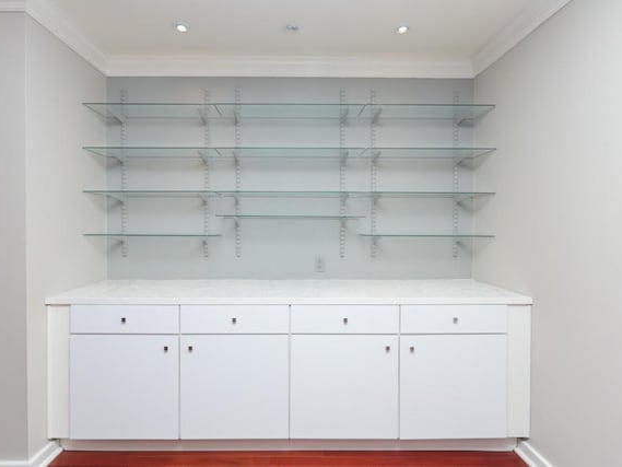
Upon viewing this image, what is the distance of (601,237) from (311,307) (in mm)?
1419

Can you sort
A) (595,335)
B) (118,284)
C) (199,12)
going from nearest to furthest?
(595,335)
(199,12)
(118,284)

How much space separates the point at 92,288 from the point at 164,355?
71cm

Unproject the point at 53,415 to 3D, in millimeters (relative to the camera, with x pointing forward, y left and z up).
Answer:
(2049, 1464, -1029)

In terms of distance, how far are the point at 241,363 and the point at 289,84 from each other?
6.36 ft

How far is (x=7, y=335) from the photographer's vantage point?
1.87m

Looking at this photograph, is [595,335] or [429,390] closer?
[595,335]

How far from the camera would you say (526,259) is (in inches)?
84.5

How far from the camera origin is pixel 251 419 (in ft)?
6.85

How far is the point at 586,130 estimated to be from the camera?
1716 millimetres

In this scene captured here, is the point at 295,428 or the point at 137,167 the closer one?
the point at 295,428

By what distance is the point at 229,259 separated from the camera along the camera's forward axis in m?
2.69

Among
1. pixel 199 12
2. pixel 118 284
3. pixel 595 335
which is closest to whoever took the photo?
pixel 595 335

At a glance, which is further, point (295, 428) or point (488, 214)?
point (488, 214)

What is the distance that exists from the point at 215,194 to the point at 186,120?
23.2 inches

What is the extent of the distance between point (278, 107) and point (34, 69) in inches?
56.5

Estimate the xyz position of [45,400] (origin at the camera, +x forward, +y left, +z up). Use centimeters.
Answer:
(203, 149, -94)

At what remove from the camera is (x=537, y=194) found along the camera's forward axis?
2.05 m

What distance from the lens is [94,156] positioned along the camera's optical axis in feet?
8.26

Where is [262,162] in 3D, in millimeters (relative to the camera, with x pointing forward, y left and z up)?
(2677, 354, 521)

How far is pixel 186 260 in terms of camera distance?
2.69 m

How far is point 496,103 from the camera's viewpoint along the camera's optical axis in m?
2.45

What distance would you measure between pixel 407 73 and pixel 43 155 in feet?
7.83
